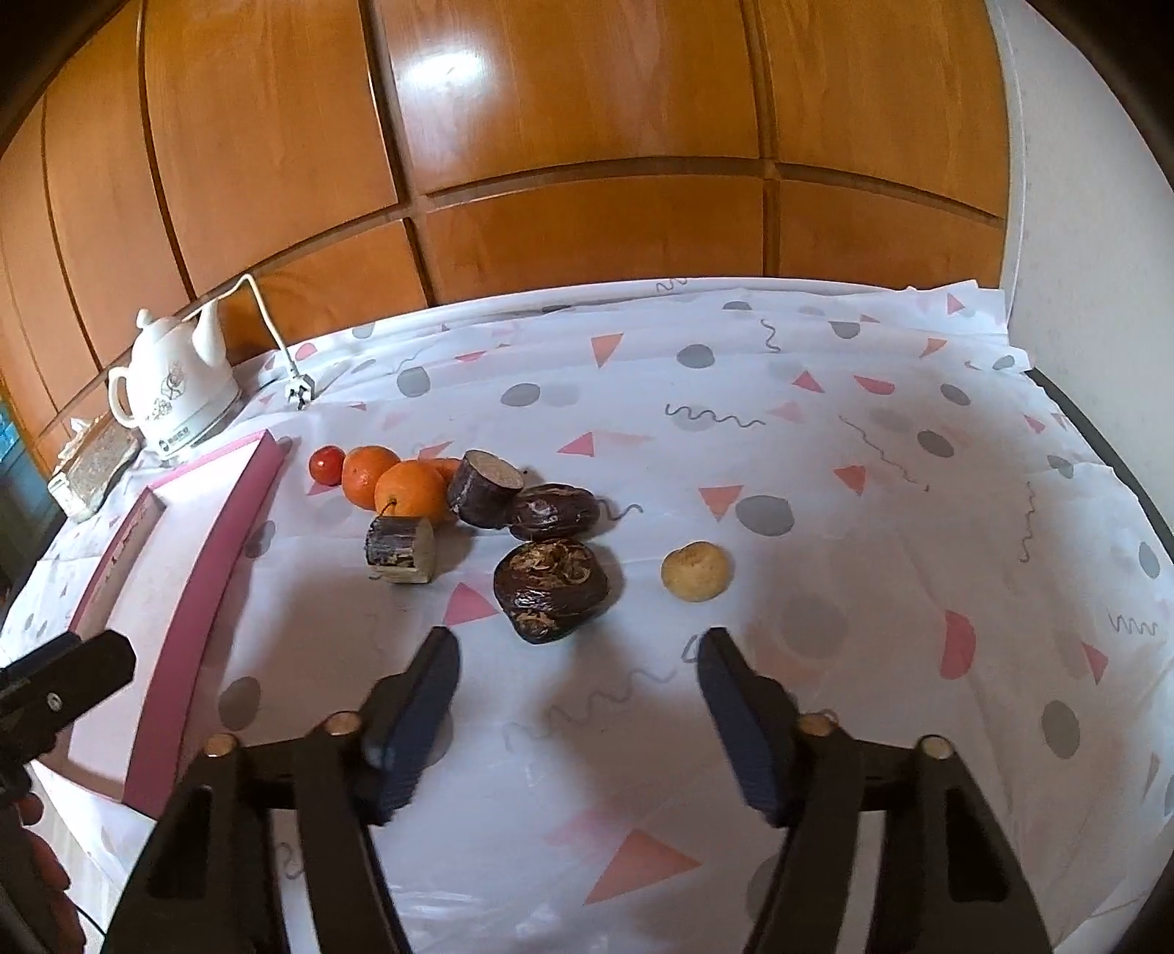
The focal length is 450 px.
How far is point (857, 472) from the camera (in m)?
0.230
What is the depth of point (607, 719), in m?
0.153
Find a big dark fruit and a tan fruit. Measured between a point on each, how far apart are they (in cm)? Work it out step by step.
Big dark fruit: pixel (551, 591), depth ≈ 17.5 cm
Tan fruit: pixel (695, 571), depth ≈ 17.6 cm
Offset in the image plane ≈ 5.8 cm
Depth offset = 17.6 - 17.5 = 0.1 cm
Total distance = √(offset in the image plane² + depth offset²) = √(5.8² + 0.1²) = 5.8 cm
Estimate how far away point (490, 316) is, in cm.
45.3
